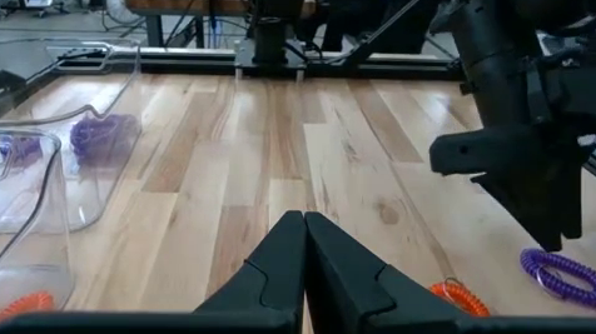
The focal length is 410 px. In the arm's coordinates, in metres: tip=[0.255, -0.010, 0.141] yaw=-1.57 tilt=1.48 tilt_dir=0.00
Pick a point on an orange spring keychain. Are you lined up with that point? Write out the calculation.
Orange spring keychain: at (462, 294)
Where the gripper would land if lowered vertically: below the image
Offset right in the image ~ 0.114 m
Offset up in the image ~ 0.107 m
Image right, in the arm's axes = (cos(yaw), sin(yaw)) = (cos(-1.57), sin(-1.57)) = (0.001, -1.000)
Image up, in the arm's axes = (-sin(yaw), cos(yaw)) = (1.000, 0.001)
Move = offset right * image right + offset up * image up = 0.114 * (0.001, -1.000) + 0.107 * (1.000, 0.001) = (0.107, -0.114) m
New position = tip + move = (0.255, -0.010) + (0.107, -0.114) = (0.362, -0.124) m
Length of the move = sqrt(0.107**2 + (-0.114)**2) = 0.156 m
Lined up (within 0.02 m)? 0.156 >= 0.02, so no
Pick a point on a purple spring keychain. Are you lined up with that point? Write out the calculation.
Purple spring keychain: at (537, 260)
Where the gripper would land if lowered vertically: below the image
Offset right in the image ~ 0.195 m
Offset up in the image ~ 0.156 m
Image right, in the arm's axes = (cos(yaw), sin(yaw)) = (cos(-1.57), sin(-1.57)) = (0.001, -1.000)
Image up, in the arm's axes = (-sin(yaw), cos(yaw)) = (1.000, 0.001)
Move = offset right * image right + offset up * image up = 0.195 * (0.001, -1.000) + 0.156 * (1.000, 0.001) = (0.156, -0.195) m
New position = tip + move = (0.255, -0.010) + (0.156, -0.195) = (0.411, -0.205) m
Length of the move = sqrt(0.156**2 + (-0.195)**2) = 0.250 m
Lined up (within 0.02 m)? 0.250 >= 0.02, so no
